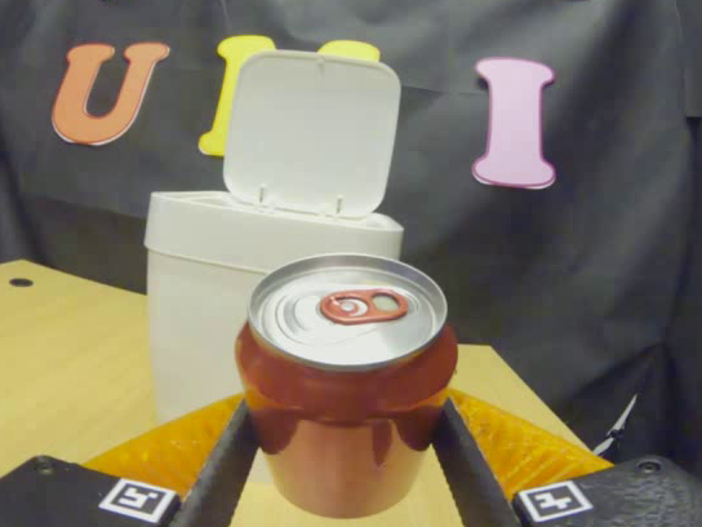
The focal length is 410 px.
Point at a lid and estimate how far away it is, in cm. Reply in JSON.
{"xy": [314, 101], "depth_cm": 45.5}
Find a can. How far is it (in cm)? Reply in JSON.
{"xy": [342, 340], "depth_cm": 10.0}
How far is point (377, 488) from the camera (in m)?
0.114
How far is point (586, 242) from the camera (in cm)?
74.4
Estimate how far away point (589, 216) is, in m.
0.741
